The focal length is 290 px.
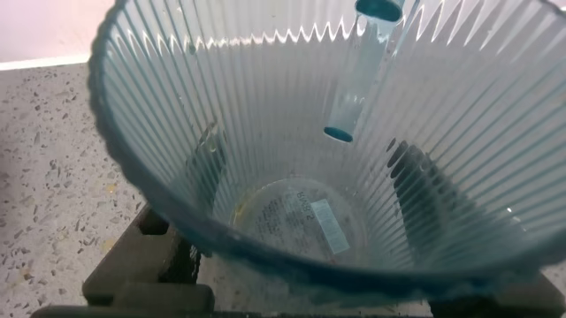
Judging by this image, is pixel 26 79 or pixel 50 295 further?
pixel 26 79

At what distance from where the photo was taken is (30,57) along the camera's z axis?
0.632 feet

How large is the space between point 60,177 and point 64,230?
0.032 metres

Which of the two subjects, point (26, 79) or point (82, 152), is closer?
point (82, 152)

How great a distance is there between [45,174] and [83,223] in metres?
0.039

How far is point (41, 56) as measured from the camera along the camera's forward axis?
193 mm

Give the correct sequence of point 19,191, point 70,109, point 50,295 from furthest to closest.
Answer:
1. point 70,109
2. point 19,191
3. point 50,295

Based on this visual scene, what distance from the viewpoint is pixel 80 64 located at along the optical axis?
19.8 cm

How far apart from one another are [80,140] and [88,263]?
0.074 metres

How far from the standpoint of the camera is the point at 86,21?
0.184m

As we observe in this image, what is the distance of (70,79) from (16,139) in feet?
0.169

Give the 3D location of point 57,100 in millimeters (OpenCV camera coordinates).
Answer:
(-141, -39, 180)

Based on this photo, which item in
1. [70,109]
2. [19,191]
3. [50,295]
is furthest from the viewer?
[70,109]

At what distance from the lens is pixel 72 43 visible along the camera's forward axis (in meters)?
0.192

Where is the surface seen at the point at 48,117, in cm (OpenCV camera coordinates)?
(-14.1, -2.7, 17.2)

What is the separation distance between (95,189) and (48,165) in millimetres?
32

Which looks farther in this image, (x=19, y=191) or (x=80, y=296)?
(x=19, y=191)

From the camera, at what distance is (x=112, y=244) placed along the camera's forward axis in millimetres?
136

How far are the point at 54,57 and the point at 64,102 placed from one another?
0.144ft

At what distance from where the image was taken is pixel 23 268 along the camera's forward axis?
0.127 meters

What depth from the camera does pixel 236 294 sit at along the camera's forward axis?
0.130m

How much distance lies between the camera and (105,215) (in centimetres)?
14.3

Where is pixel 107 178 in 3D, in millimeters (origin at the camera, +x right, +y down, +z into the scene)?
(-94, 9, 154)
